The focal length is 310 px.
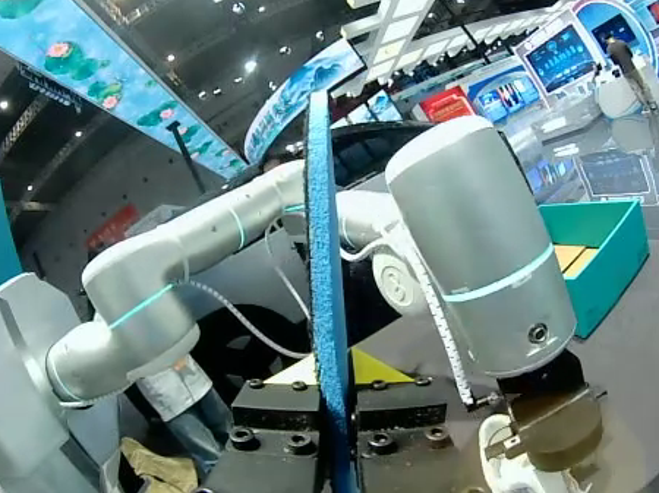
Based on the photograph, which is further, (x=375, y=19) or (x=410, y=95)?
(x=410, y=95)

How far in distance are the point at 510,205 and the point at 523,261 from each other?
37mm

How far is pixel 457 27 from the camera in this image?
601.7 centimetres

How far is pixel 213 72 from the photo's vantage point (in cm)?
541.7

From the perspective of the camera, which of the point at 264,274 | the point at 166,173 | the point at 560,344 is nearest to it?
the point at 560,344

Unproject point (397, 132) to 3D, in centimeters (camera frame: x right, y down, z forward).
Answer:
(61.0, -103.2, 262.8)

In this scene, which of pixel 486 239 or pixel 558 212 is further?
pixel 558 212

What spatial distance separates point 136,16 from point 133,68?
1001 mm

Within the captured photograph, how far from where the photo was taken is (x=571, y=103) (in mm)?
4539

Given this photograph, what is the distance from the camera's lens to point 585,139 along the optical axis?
13.567 feet

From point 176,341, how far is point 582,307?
0.660m

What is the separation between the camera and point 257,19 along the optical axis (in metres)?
4.684

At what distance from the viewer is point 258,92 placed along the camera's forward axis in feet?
21.387

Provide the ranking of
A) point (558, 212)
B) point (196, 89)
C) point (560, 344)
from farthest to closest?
point (196, 89) > point (558, 212) > point (560, 344)

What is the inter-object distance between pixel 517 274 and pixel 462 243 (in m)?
0.042

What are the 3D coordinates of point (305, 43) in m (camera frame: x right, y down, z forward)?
(-0.575, -4.531, 5.858)

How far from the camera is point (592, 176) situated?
3.773 meters

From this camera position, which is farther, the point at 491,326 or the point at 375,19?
the point at 375,19

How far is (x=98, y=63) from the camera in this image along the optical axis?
3.495 m

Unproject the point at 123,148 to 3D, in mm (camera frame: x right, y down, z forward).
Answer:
(-4900, -2284, 5934)

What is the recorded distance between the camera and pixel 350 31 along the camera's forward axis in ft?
19.087

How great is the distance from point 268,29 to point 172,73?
2.114m

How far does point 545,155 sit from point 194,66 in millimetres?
7211
